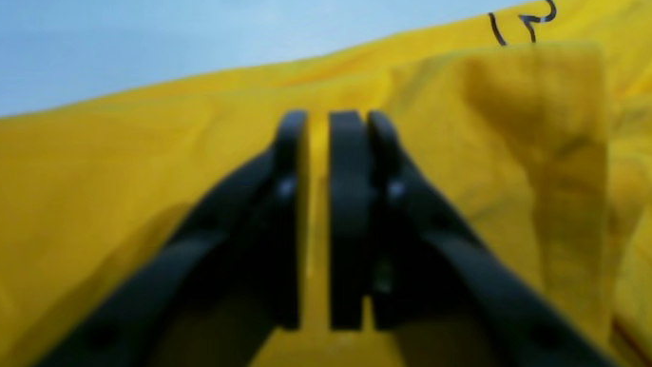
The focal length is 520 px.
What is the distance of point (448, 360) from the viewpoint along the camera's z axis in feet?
0.256

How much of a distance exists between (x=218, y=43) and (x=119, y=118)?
0.049 m

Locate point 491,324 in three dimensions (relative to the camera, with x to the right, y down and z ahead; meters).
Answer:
(0.021, 0.018, 0.065)

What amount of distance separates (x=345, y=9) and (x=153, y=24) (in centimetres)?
7.5

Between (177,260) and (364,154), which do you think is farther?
(364,154)

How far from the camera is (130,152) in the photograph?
0.162m

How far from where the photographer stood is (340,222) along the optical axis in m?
0.095

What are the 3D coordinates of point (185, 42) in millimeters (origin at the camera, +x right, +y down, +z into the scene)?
(-51, -52, 188)

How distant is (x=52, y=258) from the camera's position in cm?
15.5

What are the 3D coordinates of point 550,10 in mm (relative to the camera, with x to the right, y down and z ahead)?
(105, -81, 238)

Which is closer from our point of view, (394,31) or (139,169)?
(139,169)

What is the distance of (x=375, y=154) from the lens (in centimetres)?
10.4

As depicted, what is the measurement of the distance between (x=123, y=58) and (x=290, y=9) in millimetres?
65

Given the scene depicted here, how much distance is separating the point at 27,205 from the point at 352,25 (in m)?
0.134

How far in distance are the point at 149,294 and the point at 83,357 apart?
12mm

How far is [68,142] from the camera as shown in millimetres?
161

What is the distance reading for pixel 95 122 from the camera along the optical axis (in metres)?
0.164

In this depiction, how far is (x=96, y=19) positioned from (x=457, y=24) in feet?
0.475

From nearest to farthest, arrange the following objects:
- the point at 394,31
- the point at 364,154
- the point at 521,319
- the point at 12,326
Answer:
the point at 521,319
the point at 364,154
the point at 12,326
the point at 394,31

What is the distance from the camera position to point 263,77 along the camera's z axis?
7.70 inches

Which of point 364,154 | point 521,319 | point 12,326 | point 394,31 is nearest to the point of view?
point 521,319

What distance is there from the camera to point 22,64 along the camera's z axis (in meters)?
0.172
